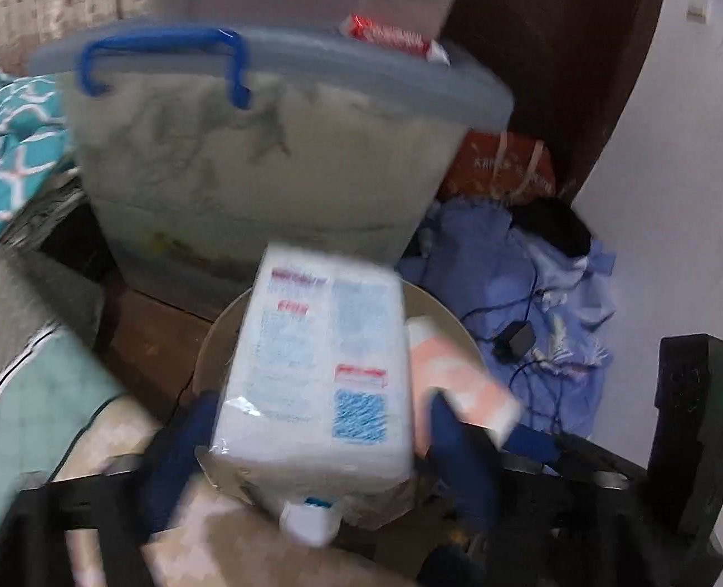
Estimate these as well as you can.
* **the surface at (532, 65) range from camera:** 0.806 m
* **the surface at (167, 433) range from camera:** 0.075 m
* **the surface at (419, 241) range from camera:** 0.650 m
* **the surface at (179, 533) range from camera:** 0.113 m
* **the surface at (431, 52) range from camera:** 0.165 m
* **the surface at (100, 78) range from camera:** 0.166 m
